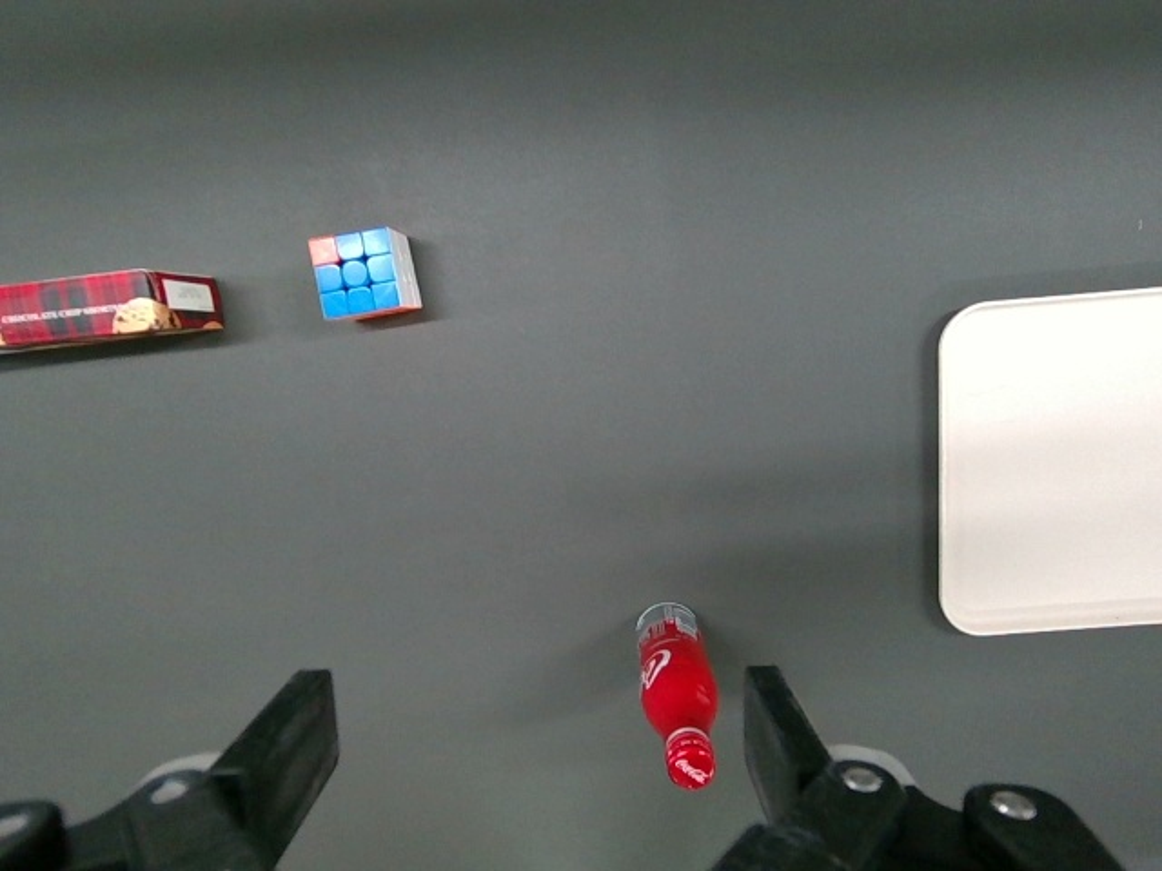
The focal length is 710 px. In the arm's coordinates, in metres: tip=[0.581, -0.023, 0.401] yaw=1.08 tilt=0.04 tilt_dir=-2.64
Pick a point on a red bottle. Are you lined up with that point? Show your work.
Red bottle: pixel (676, 694)
Going straight down, the gripper lands at: (585, 439)
Error right in the picture ≈ 0.061 m
Error up in the picture ≈ -0.152 m
Picture right, in the arm's axes = (cos(yaw), sin(yaw)) = (cos(1.08), sin(1.08)) = (0.471, 0.882)
Picture up, in the arm's axes = (-sin(yaw), cos(yaw)) = (-0.882, 0.471)
Move = error right * picture right + error up * picture up = 0.061 * (0.471, 0.882) + (-0.152) * (-0.882, 0.471) = (0.163, -0.018) m
Target = tip + move = (0.581, -0.023) + (0.163, -0.018) = (0.744, -0.041) m
Distance to move = sqrt(0.163^2 + (-0.018)^2) = 0.164 m
Lined up (within 0.02 m)? 0.164 >= 0.02, so no
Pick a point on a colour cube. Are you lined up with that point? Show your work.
Colour cube: pixel (365, 273)
Going straight down, the gripper lands at: (585, 439)
Error right in the picture ≈ -0.147 m
Error up in the picture ≈ 0.124 m
Picture right, in the arm's axes = (cos(yaw), sin(yaw)) = (cos(1.08), sin(1.08)) = (0.471, 0.882)
Picture up, in the arm's axes = (-sin(yaw), cos(yaw)) = (-0.882, 0.471)
Move = error right * picture right + error up * picture up = -0.147 * (0.471, 0.882) + 0.124 * (-0.882, 0.471) = (-0.179, -0.071) m
Target = tip + move = (0.581, -0.023) + (-0.179, -0.071) = (0.402, -0.094) m
Distance to move = sqrt((-0.179)^2 + (-0.071)^2) = 0.193 m
Lined up (within 0.02 m)? 0.193 >= 0.02, so no
